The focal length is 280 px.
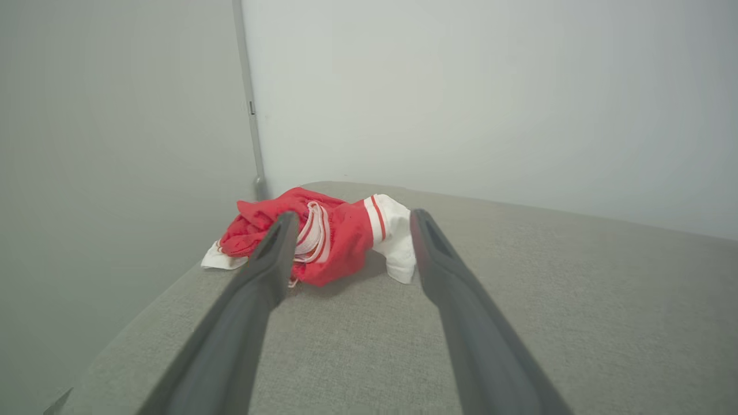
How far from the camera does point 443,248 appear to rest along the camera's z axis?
8.7 cm

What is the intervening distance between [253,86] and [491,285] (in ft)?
2.51

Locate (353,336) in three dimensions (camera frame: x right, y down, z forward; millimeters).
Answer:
(-11, 125, 254)

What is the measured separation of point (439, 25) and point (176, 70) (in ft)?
1.80

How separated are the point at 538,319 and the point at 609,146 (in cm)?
53.3

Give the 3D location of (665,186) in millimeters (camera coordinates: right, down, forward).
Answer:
(657, -26, 581)

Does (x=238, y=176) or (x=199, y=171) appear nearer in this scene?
(x=199, y=171)

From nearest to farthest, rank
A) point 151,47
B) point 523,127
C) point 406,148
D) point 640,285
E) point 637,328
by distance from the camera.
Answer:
point 637,328
point 640,285
point 151,47
point 523,127
point 406,148

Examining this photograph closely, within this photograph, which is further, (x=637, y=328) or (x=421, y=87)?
(x=421, y=87)

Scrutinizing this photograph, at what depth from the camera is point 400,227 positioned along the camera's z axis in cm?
29.3

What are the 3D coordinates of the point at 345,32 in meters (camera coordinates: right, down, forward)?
(-0.048, -0.388, 0.653)

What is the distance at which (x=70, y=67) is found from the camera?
15.29 inches

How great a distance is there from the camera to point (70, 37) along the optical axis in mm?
381

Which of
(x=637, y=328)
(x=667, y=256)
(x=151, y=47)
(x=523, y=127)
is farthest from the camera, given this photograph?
(x=523, y=127)

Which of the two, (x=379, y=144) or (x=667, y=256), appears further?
(x=379, y=144)

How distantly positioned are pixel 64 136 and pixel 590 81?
0.93m

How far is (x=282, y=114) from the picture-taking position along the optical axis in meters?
0.79

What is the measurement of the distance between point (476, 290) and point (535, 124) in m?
0.67

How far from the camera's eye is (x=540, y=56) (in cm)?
56.3

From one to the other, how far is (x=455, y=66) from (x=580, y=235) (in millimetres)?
422

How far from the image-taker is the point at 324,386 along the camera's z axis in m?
0.22

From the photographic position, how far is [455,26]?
1.925ft

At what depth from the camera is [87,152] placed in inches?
16.78
